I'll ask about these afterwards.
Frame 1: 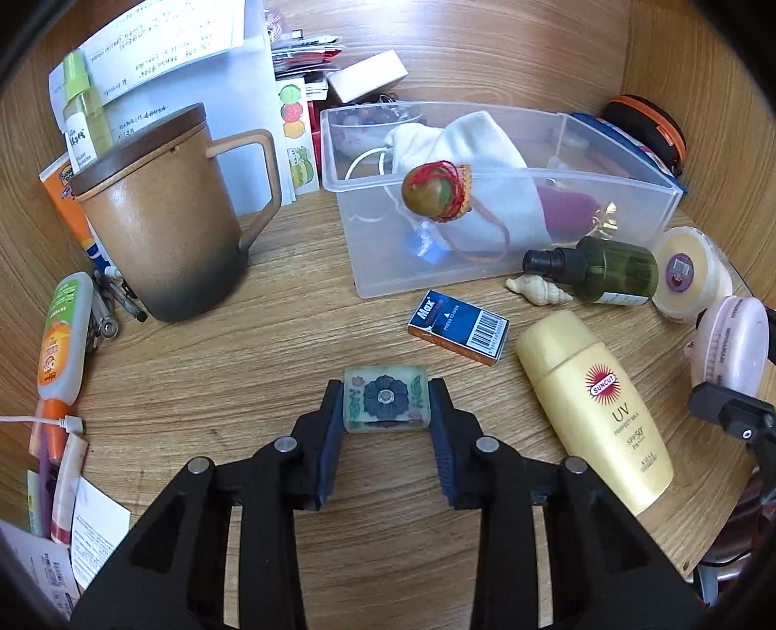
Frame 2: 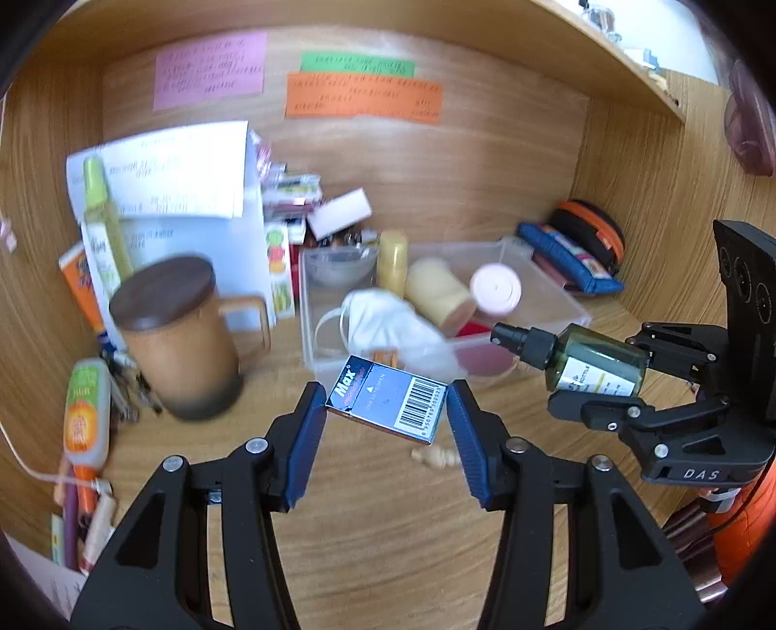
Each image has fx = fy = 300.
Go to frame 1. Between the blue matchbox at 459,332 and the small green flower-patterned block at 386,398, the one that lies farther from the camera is the blue matchbox.
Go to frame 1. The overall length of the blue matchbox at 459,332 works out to 4.7 cm.
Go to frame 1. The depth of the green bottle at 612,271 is 13.5 cm.
